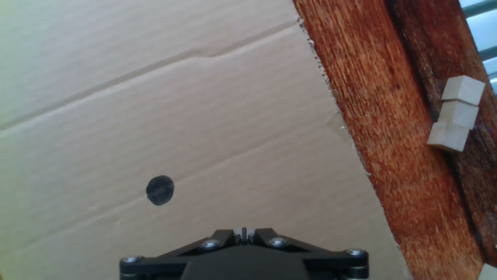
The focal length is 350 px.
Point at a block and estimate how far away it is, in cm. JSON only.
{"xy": [464, 88], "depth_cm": 28.1}
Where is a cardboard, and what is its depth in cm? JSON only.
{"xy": [169, 88], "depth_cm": 27.3}
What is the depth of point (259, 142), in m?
0.28
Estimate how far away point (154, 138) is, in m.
0.27
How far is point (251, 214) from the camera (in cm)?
27.8
